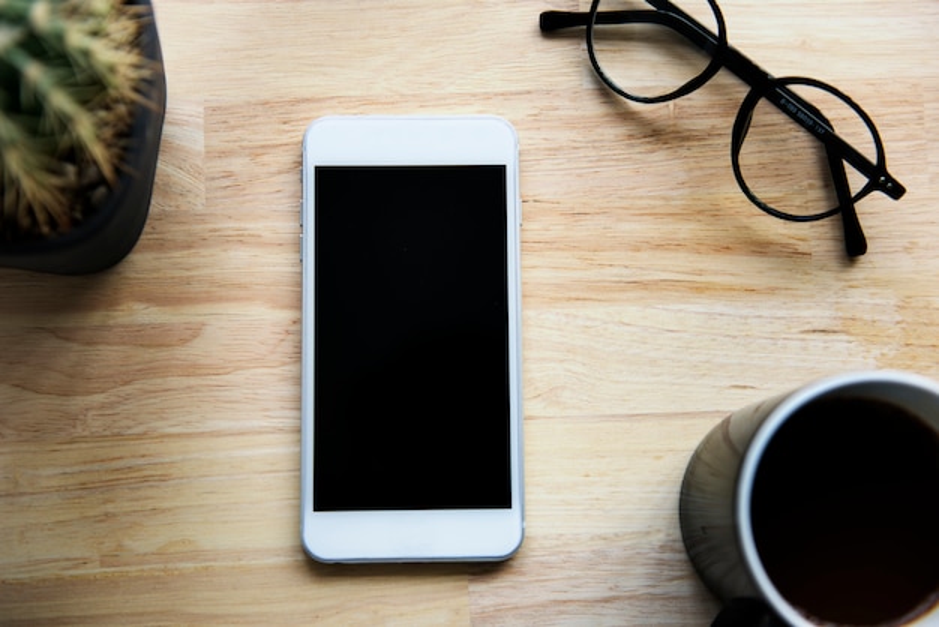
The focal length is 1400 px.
| the white smartphone at (411, 341) camera depth | 0.45 meters |
| which nearer pixel (48, 324) vs pixel (9, 102) | pixel (9, 102) |
| pixel (558, 174) distance from viewpoint | 0.46 meters |
| range to pixel (450, 137) | 0.46 meters |
| 3D distance between the white smartphone at (411, 341) and pixel (450, 137) | 0.07 meters |
| estimated 3D distance, pixel (48, 324) to pixel (558, 174) | 0.17 meters |
